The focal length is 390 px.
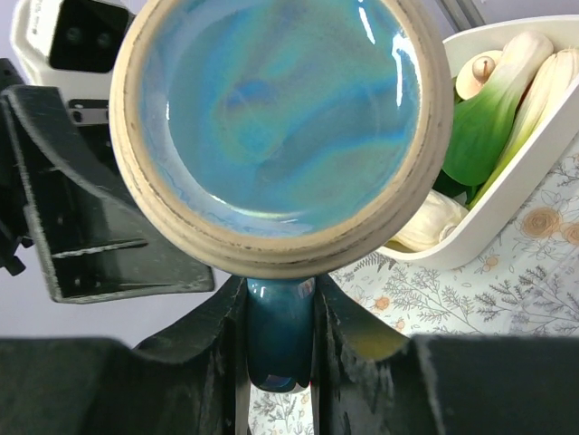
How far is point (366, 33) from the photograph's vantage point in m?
0.091

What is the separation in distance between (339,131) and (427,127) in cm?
2.0

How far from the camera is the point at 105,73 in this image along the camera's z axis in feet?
0.770

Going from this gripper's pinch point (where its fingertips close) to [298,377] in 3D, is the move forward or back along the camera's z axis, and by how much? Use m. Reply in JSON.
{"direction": "back", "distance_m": 0.038}

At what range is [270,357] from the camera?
109mm

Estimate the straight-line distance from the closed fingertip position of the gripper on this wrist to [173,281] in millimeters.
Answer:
52

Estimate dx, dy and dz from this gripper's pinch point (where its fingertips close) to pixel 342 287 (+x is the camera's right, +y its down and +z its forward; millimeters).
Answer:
(84, 87, 450)

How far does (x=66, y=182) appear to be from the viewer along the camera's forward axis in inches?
7.19

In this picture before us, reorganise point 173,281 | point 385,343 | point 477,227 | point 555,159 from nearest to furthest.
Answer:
point 385,343 < point 173,281 < point 477,227 < point 555,159

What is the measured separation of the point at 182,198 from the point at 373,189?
0.143ft

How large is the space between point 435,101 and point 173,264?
0.403ft

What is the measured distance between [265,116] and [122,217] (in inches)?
4.35

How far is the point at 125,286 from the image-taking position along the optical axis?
0.180 meters

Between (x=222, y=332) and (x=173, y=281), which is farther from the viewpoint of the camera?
(x=173, y=281)

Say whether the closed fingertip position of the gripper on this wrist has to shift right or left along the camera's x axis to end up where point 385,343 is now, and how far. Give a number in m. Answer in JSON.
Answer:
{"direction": "right", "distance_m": 0.021}

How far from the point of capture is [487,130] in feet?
1.526

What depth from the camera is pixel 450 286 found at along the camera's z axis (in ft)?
1.547

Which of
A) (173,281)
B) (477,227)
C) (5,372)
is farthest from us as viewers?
(477,227)

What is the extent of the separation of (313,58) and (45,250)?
15.2cm

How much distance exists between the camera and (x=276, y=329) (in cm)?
10.8

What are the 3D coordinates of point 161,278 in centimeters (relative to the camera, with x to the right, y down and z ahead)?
(-5.7, 2.7, 17.2)

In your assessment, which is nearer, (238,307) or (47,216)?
(238,307)

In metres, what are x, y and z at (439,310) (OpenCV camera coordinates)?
(0.177, 0.110, 0.463)

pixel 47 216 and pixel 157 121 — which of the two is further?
pixel 47 216

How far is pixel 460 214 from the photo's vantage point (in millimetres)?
425

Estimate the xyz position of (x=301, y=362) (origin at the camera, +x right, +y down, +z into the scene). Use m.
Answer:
(0.003, 0.041, 0.111)

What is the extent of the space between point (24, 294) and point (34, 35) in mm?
482
